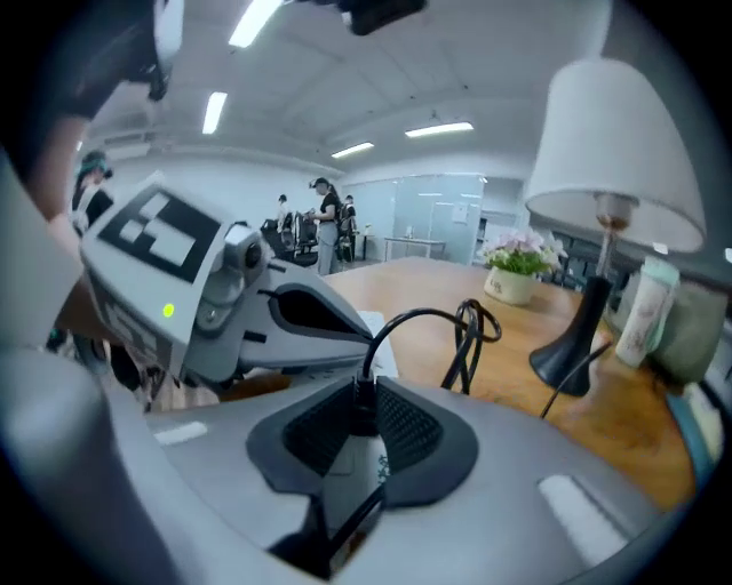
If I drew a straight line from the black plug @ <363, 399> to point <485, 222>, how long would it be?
501cm
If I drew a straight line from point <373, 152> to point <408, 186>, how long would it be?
162cm
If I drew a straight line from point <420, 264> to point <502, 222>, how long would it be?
442cm
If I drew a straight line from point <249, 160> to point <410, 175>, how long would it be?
409cm
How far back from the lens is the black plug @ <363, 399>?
10cm
